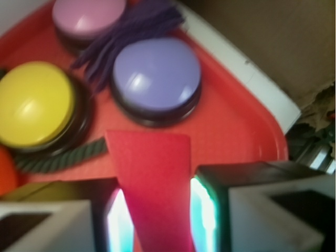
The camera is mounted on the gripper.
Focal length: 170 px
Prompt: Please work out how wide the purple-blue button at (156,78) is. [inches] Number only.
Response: 3

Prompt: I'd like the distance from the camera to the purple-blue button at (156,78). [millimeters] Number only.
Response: 134

